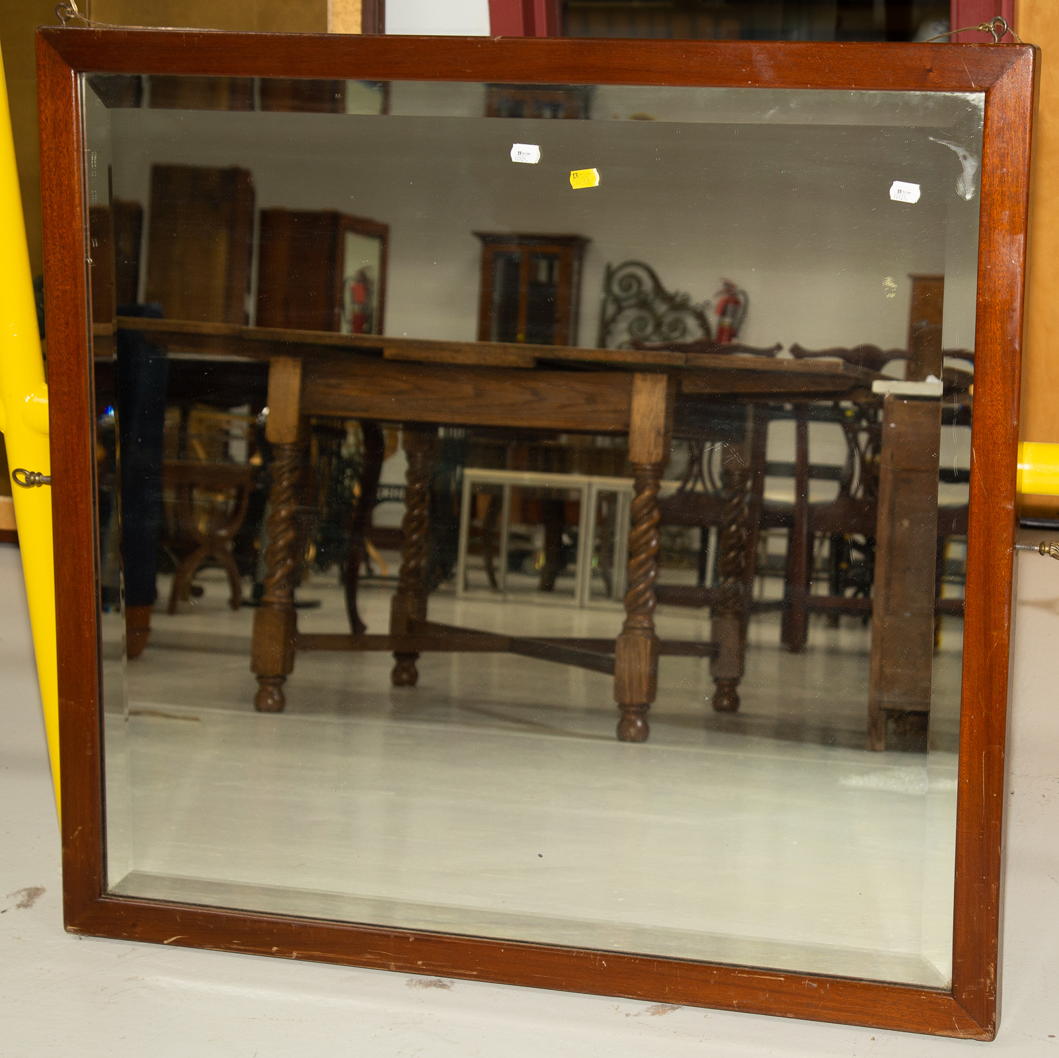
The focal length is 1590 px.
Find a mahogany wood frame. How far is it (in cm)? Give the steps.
Position in the image: (986, 503)
Endpoints: (37, 58), (1001, 866)
Apparent span = sqrt((1001 - 37)**2 + (866 - 58)**2) = 1258 px
True span ~ 96.0 cm
Distance = focal length * true span / apparent span = 1590 * 96.0 / 1258 = 121.3 cm
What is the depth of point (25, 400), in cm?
137.1
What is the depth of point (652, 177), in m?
1.267
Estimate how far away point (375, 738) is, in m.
1.388
